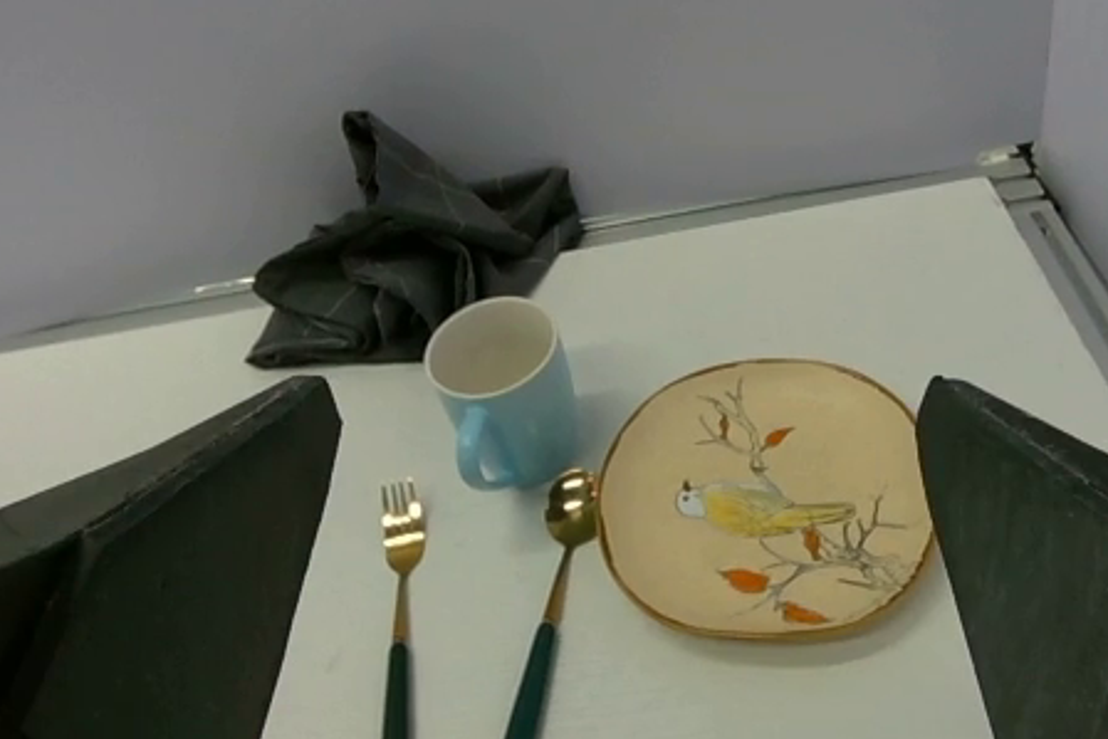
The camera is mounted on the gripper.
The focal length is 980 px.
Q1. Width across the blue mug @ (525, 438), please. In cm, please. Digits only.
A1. 7.5

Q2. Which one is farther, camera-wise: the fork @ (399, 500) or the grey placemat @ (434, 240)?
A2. grey placemat

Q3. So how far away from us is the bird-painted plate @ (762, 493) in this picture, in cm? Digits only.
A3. 56.9

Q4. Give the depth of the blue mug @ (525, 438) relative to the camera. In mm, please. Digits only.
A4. 577

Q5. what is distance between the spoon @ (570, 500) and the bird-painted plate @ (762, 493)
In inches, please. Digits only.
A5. 4.5

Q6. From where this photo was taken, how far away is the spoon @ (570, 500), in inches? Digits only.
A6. 22.9

